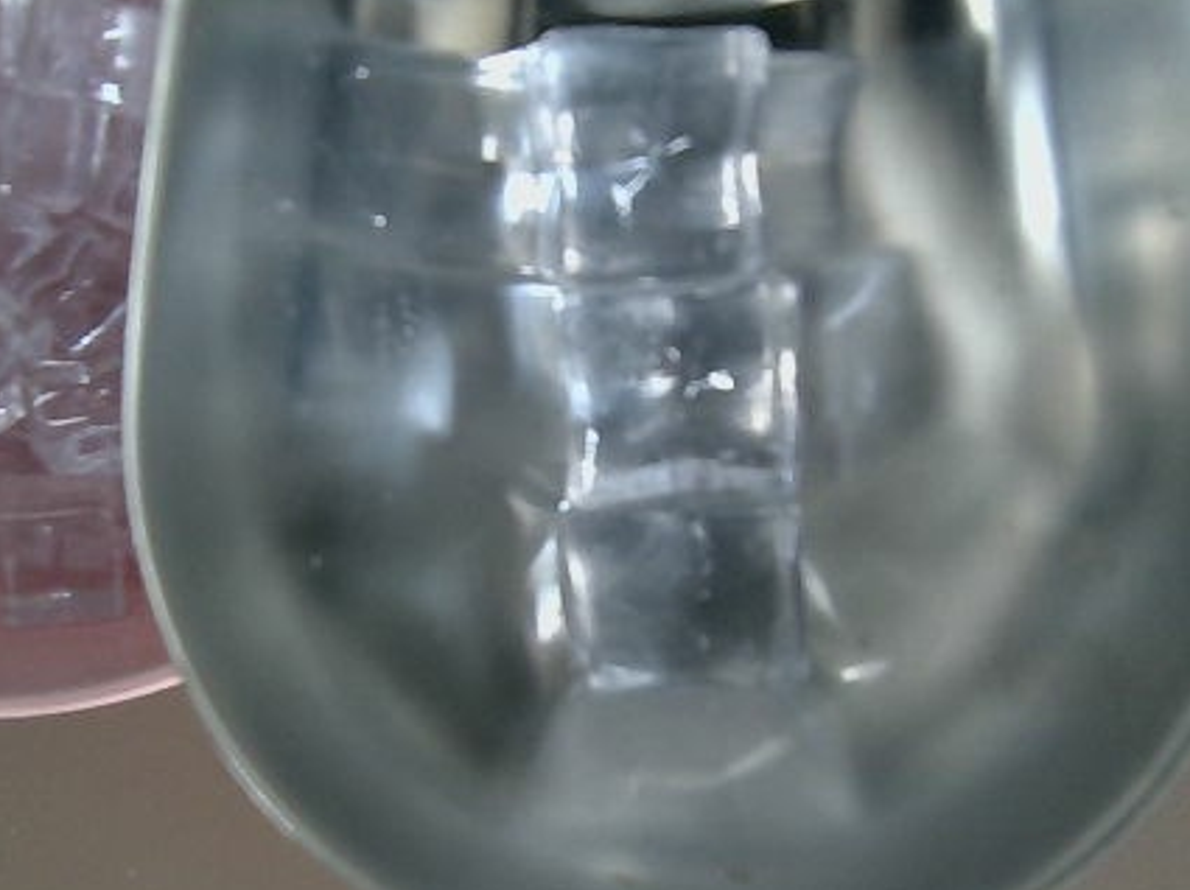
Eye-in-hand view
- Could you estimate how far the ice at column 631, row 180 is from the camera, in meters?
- 0.129 meters
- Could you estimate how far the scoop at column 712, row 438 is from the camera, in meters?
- 0.126 meters
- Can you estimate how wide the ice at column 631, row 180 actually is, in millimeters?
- 25 millimeters
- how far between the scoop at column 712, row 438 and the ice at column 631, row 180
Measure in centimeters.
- 2.7 centimeters
